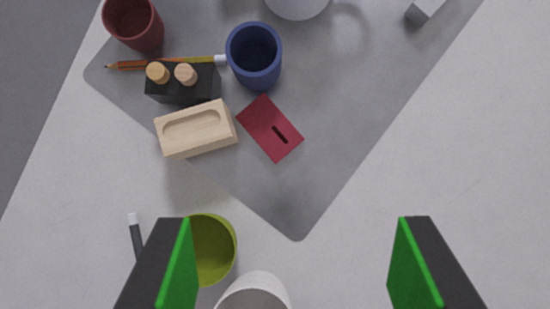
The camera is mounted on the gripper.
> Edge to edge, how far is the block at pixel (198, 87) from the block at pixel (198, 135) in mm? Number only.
4
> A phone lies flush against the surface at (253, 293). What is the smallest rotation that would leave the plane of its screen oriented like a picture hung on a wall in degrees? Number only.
90
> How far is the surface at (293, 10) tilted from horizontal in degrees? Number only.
88
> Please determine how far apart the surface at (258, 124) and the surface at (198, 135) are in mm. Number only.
68
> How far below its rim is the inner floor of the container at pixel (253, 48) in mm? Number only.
54
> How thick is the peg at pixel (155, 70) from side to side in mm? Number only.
17
